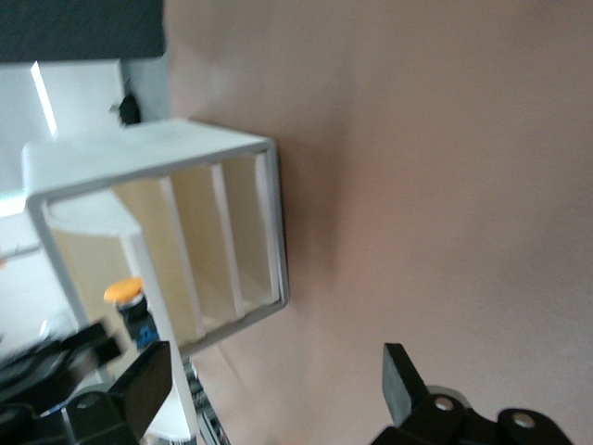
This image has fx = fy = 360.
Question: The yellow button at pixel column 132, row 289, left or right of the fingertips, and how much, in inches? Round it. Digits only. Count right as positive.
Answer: -5

